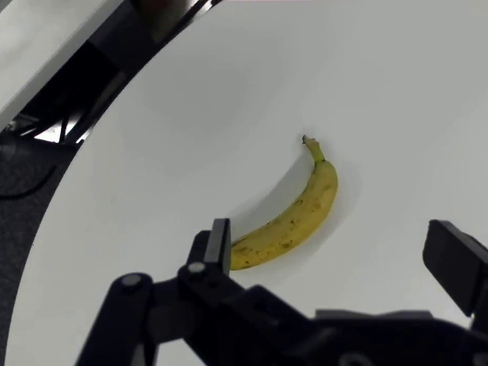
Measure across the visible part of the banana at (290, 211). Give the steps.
Real size ≈ 13.8 cm
Opposite edges: (256, 265), (325, 160)
Apparent size = √((325 − 256)² + (265 − 160)²) = 126 px
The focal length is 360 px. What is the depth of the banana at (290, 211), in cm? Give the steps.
Depth = focal length × real size ÷ apparent size = 360 × 13.8 ÷ 126 = 39.4 cm
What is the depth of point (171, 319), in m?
0.108
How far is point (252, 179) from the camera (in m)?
0.415
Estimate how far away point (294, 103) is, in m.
0.415
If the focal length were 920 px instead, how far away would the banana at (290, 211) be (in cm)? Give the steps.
Depth = focal length × real size ÷ apparent size = 920 × 13.8 ÷ 126 = 100.8 cm
